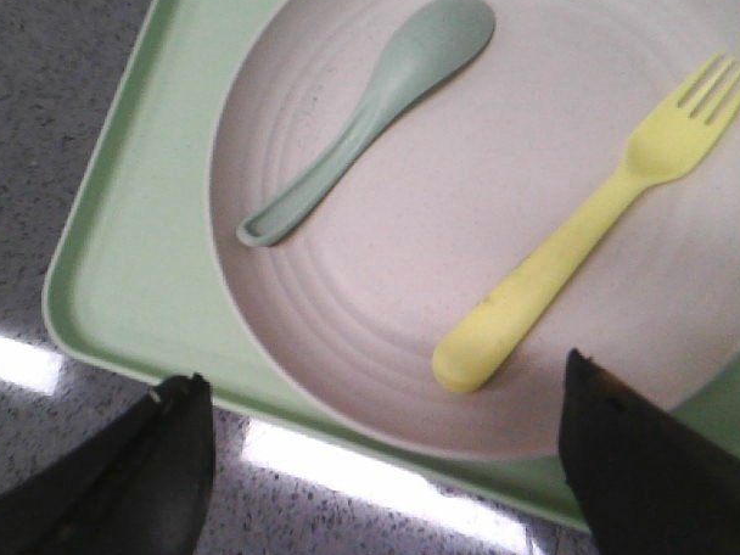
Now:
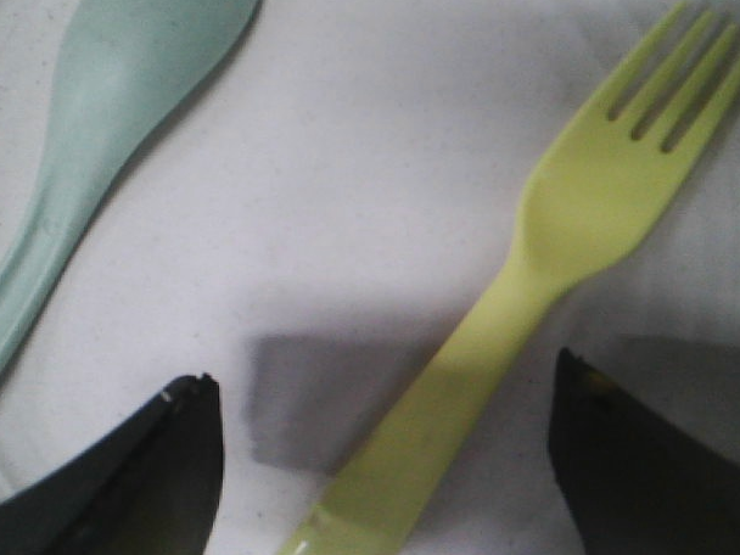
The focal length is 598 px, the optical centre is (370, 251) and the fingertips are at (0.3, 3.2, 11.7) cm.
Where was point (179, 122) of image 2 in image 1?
[436, 91]
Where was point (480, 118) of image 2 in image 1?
[606, 104]
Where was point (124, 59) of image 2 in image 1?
[423, 53]
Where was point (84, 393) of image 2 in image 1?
[350, 232]
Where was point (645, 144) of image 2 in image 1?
[697, 120]
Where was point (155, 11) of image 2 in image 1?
[444, 31]
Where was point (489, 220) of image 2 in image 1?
[607, 154]
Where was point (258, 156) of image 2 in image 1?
[476, 113]
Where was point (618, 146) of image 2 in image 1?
[682, 121]
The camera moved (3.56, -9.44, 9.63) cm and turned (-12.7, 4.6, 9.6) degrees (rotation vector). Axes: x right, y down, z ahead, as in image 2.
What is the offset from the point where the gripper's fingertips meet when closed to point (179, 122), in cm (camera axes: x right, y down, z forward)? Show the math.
In image 1: (436, 91)
Lens distortion: small
Without the rotation = (436, 91) rotated by (12.7, -4.6, -9.6) degrees = (350, -67)
Disparity in y = -67 - 122 = -189 px
Pixels from centre = -67 - 251 = -318 px
Depth = (focal length · move down - pixels from centre · move ahead) / disparity = (598 · (-9.44) - (-318) · 9.63) / (-189) = (-5645.12 - (-3062.34)) / (-189) = -2582.78 / (-189) = 13.7 cm
Right of the camera = (x - centre x) · depth / focal length = (179 - 370) · 13.7 / 598 = -4.4 cm
Down from the camera = (y - centre y) · depth / focal length = (122 - 251) · 13.7 / 598 = -3.0 cm
From the fingertips = (right, down, depth) - fingertips = (-4.4, -3.0, 13.7) - (0.3, 3.2, 11.7) = (-4.7, -6.2, 2.0) cm
Between the fingers? no
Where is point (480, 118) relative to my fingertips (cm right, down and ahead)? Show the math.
In image 1: (606, 104)
Lens distortion: small
Without the rotation = (606, 104) rotated by (12.7, -4.6, -9.6) degrees = (530, -78)
Disparity in y = -78 - 118 = -196 px
Pixels from centre = -78 - 251 = -329 px
Depth = (focal length · move down - pixels from centre · move ahead) / disparity = (598 · (-9.44) - (-329) · 9.63) / (-196) = (-5645.12 - (-3168.27)) / (-196) = -2476.85 / (-196) = 12.6 cm
Right of the camera = (x - centre x) · depth / focal length = (480 - 370) · 12.6 / 598 = 2.3 cm
Down from the camera = (y - centre y) · depth / focal length = (118 - 251) · 12.6 / 598 = -2.8 cm
From the fingertips = (right, down, depth) - fingertips = (2.3, -2.8, 12.6) - (0.3, 3.2, 11.7) = (2.0, -6.0, 0.9) cm
Between the fingers? no
